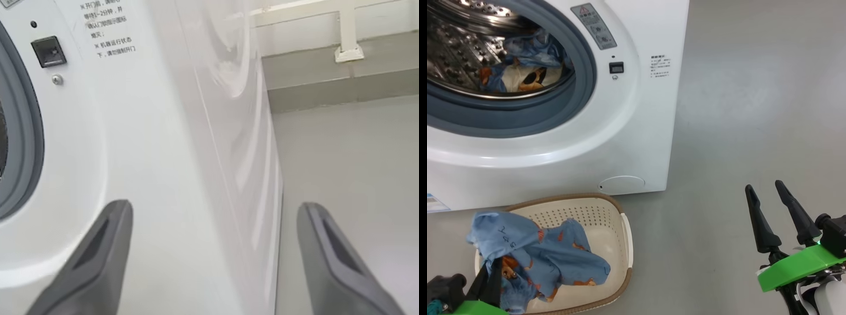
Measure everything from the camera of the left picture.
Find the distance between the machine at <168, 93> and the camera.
That's 27.7 cm.
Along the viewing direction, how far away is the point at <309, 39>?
Estimated at 101.6 cm.
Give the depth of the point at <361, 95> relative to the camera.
Roughly 92.2 cm.
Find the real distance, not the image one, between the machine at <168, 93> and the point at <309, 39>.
Best guess: 82.6 cm.
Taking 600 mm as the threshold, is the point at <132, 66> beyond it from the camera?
No
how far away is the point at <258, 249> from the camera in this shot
Estimated at 49.6 cm.
